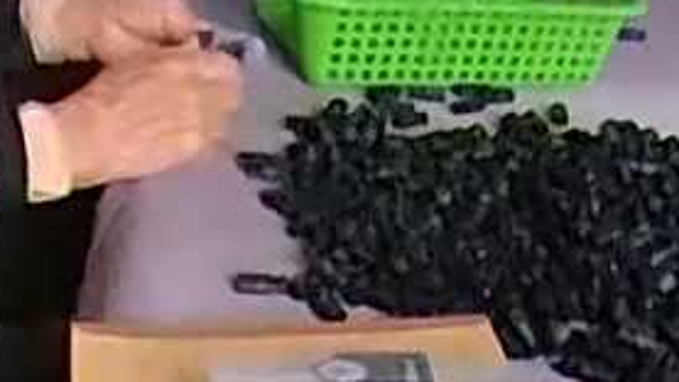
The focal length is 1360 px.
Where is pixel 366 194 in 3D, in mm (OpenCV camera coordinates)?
(17, 2, 853)

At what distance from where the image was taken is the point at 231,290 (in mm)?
751

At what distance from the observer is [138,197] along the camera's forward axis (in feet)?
2.743

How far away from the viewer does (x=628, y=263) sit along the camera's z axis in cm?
74.4

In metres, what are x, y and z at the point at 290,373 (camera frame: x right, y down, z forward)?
(-0.021, 0.080, 0.596)

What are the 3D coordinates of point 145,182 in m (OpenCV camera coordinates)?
(-0.118, -0.005, 0.853)

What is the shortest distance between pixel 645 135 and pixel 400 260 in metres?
0.209

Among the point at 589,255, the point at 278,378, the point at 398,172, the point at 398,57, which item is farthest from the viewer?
the point at 398,57

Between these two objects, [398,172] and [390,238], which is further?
[398,172]

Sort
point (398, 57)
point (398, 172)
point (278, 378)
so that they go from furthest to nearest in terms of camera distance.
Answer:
1. point (398, 57)
2. point (398, 172)
3. point (278, 378)

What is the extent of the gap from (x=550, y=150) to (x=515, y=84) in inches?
7.45

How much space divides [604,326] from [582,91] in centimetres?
41.0

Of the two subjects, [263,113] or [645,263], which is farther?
[263,113]

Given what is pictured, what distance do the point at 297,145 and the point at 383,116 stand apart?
9.8 cm

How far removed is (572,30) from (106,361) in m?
0.534

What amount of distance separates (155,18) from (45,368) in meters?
0.286

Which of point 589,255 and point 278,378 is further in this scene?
point 589,255

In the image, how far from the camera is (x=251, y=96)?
951mm

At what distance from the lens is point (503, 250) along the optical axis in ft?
2.515

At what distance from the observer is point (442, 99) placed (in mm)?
1026

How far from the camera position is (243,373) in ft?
1.945

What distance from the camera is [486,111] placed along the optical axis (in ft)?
3.362

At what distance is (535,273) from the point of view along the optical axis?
746mm
